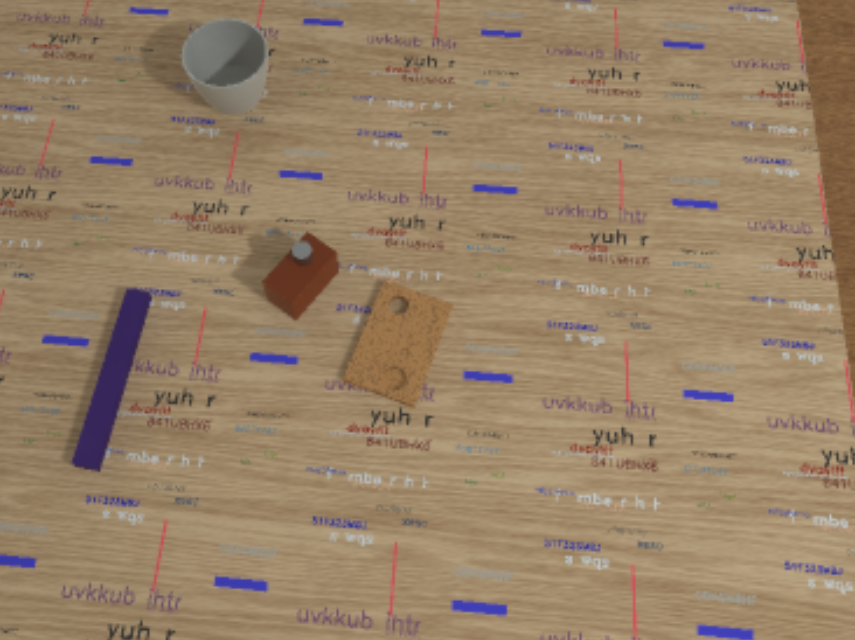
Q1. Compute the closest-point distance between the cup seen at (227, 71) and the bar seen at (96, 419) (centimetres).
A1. 19.7 cm

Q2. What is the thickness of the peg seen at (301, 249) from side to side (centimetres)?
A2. 1.7 cm

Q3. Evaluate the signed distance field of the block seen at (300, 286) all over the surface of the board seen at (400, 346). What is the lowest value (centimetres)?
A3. 4.3 cm

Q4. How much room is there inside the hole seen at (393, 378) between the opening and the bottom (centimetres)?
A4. 0.5 cm

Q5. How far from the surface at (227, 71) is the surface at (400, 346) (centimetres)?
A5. 34.3 cm

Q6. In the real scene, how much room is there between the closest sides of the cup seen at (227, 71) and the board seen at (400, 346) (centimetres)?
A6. 22.4 cm

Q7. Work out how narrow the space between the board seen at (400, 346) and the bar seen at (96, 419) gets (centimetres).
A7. 18.5 cm

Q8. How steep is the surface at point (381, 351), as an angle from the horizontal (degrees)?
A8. 0°

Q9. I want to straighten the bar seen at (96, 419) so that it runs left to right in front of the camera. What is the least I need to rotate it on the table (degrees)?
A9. 82°

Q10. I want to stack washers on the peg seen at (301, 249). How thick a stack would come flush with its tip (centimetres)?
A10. 1.6 cm

